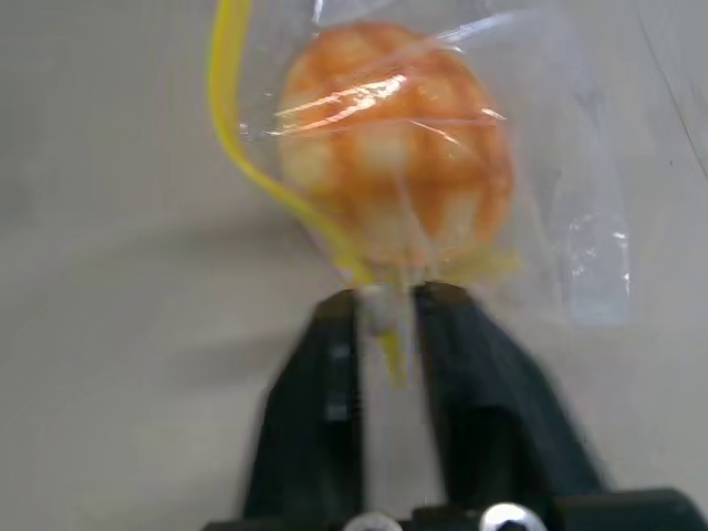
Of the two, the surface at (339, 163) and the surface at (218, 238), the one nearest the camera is the surface at (339, 163).
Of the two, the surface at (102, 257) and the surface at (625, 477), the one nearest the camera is the surface at (102, 257).
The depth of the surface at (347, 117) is 11.7 cm.
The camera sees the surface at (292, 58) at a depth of 13.1 cm.
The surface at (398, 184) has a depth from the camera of 11.6 cm.
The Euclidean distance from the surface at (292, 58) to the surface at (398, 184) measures 5.3 cm.
